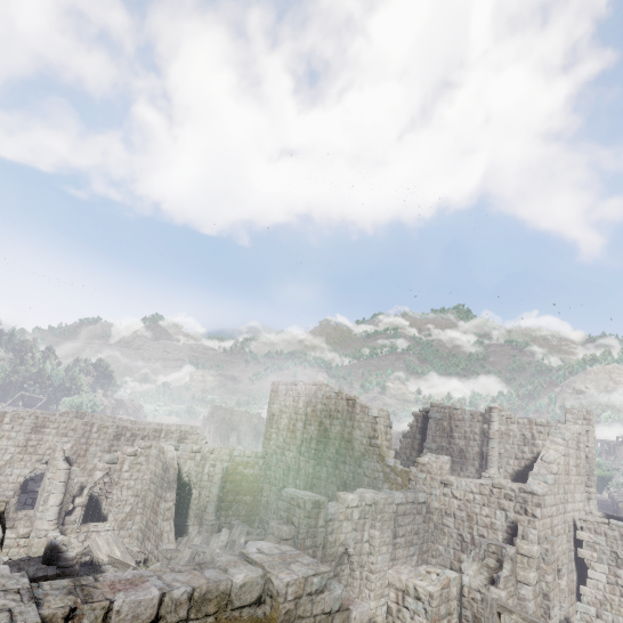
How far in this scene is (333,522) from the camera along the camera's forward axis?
555 inches

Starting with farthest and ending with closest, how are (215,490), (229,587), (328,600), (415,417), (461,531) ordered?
1. (415,417)
2. (215,490)
3. (461,531)
4. (328,600)
5. (229,587)

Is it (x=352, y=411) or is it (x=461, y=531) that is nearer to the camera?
(x=461, y=531)

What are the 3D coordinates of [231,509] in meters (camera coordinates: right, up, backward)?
(-6.08, -15.12, -26.23)

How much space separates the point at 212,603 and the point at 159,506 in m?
18.3

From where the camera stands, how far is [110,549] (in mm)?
18553

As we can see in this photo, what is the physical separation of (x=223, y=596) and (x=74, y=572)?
14513 millimetres

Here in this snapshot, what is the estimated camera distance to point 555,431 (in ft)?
68.5

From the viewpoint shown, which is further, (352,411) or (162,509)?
(352,411)

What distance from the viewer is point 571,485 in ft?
66.8

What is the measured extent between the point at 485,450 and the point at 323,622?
24677 millimetres

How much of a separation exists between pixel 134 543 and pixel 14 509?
7.33 metres

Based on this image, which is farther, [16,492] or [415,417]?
[415,417]

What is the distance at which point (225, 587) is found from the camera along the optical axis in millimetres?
5397

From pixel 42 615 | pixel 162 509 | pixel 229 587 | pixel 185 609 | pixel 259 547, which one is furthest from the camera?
pixel 162 509

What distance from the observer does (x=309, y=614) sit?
6.05 metres

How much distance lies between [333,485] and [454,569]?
28.4 feet

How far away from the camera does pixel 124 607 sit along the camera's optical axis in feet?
14.4

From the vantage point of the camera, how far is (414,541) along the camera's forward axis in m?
17.8

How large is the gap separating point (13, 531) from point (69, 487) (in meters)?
3.11

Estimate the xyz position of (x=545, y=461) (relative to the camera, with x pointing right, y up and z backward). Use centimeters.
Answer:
(1188, -786, -1880)

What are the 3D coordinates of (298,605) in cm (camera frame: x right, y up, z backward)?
(-23, -506, -591)

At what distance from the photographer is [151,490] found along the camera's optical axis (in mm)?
21687
